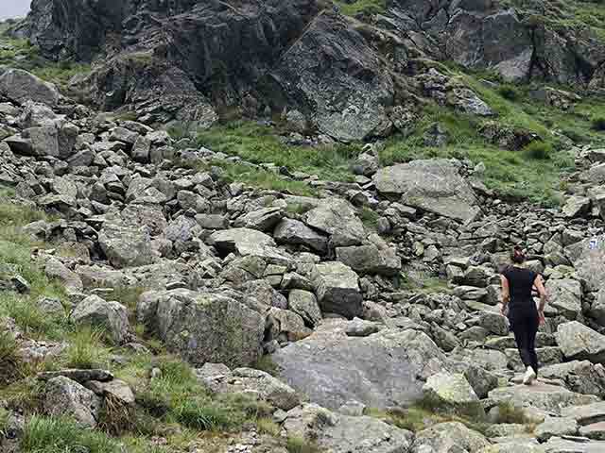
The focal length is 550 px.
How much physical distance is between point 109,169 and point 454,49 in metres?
27.2

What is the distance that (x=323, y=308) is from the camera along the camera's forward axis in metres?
11.2

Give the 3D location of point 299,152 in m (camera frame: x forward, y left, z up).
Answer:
(24.84, 0.15, 3.32)

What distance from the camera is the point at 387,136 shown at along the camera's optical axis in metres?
27.3

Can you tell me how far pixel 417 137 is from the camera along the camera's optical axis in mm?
26703

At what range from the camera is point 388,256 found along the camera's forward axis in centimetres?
1467

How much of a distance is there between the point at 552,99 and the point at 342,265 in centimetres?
2629

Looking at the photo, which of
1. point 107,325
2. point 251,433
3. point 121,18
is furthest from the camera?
point 121,18

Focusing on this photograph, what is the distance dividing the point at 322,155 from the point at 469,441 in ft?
63.3

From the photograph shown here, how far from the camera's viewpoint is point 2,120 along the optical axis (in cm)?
1995

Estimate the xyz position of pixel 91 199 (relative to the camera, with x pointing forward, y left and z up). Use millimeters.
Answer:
(15641, 5955, 759)

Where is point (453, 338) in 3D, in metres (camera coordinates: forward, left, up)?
(11.33, -3.08, -2.29)

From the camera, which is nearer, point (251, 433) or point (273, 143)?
point (251, 433)

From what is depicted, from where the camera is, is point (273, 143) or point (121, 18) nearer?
point (273, 143)

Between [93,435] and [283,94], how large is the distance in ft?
83.4

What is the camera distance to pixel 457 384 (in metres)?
7.89

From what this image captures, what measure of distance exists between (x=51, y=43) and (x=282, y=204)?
1127 inches

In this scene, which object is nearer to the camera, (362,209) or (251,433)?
(251,433)

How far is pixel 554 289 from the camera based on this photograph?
13.7 metres

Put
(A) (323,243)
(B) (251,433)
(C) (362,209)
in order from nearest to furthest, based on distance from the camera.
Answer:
(B) (251,433)
(A) (323,243)
(C) (362,209)

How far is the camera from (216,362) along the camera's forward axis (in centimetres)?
753

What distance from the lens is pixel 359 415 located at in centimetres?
685

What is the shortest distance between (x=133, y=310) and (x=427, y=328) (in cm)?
603
